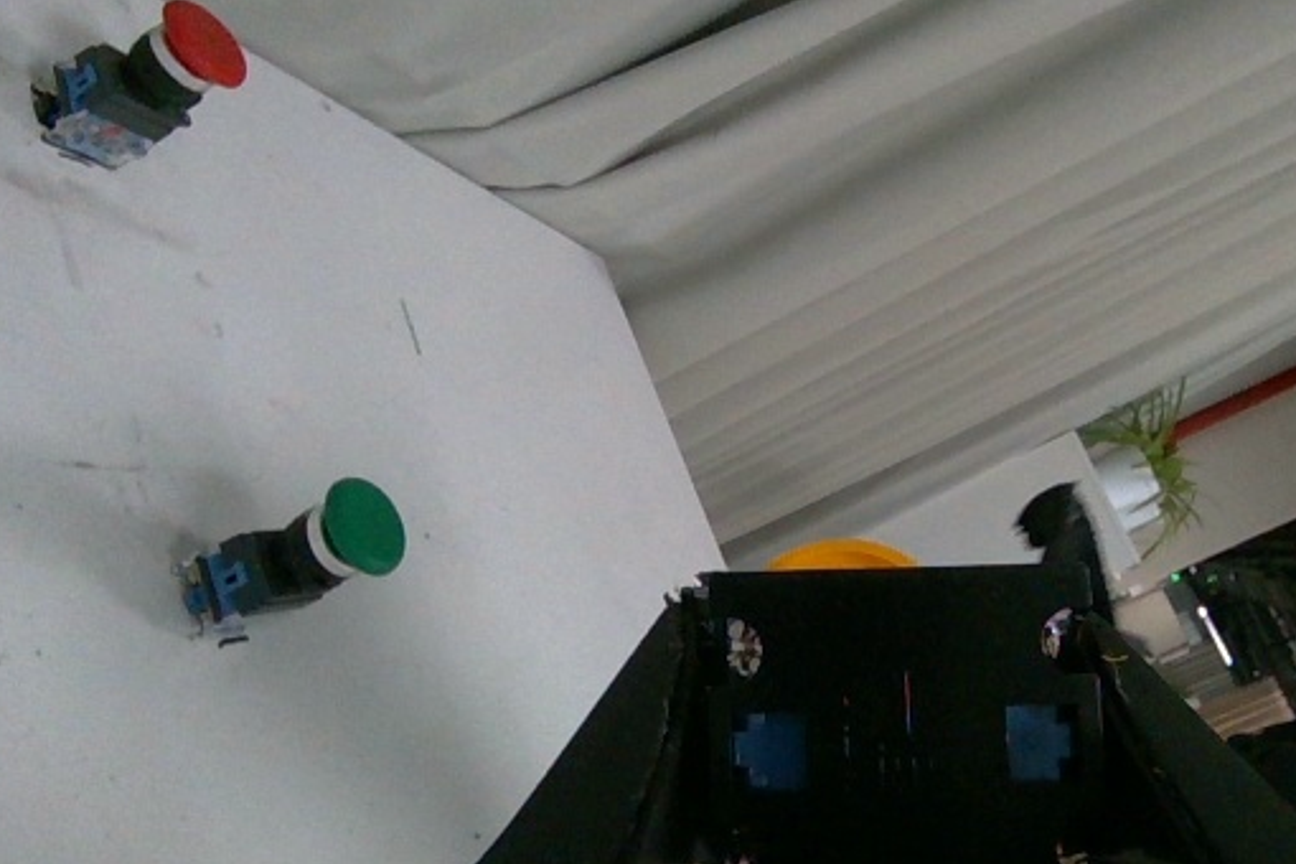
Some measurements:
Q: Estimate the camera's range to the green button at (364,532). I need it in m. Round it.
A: 0.37 m
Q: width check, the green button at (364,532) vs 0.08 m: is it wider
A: No
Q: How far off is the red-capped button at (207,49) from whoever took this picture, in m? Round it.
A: 0.41 m
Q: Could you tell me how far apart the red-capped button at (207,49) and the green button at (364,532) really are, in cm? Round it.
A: 21 cm
